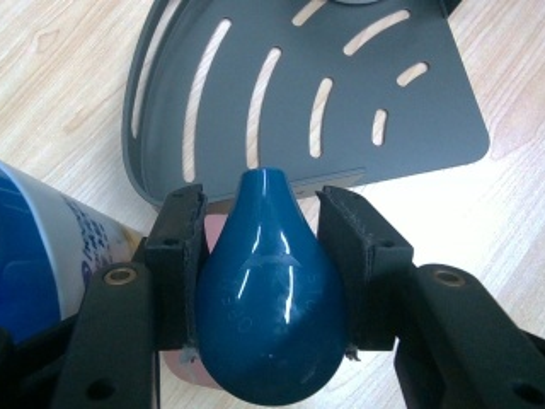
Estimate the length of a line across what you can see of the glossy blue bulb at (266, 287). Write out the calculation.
Real span ≈ 3.4 cm
Edges: (198, 287), (341, 287)
Span in pixels = 341 − 198 = 143 px
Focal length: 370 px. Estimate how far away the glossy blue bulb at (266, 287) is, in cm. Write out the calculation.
Distance = focal length × real span / span in pixels = 370 × 3.4 / 143 = 8.8 cm
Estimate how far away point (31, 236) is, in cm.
8.0
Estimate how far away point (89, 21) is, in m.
0.255
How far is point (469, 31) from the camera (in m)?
0.251
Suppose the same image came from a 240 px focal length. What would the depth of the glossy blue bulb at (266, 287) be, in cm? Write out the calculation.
Distance = focal length × real span / span in pixels = 240 × 3.4 / 143 = 5.7 cm
